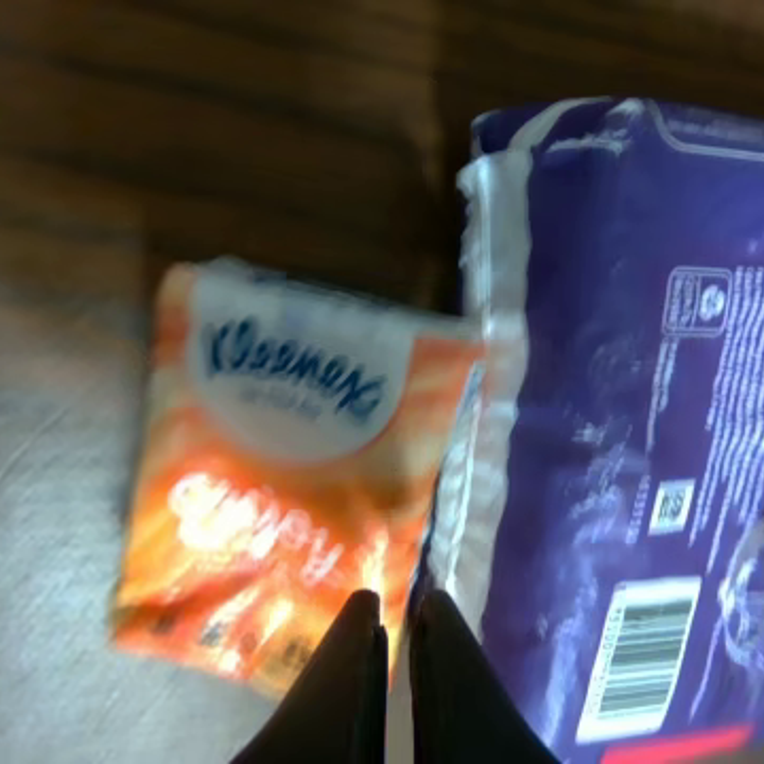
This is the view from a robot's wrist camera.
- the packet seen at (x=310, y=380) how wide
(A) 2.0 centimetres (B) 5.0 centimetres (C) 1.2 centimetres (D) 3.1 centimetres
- (B)
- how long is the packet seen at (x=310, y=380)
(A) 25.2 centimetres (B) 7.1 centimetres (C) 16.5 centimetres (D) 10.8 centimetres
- (B)
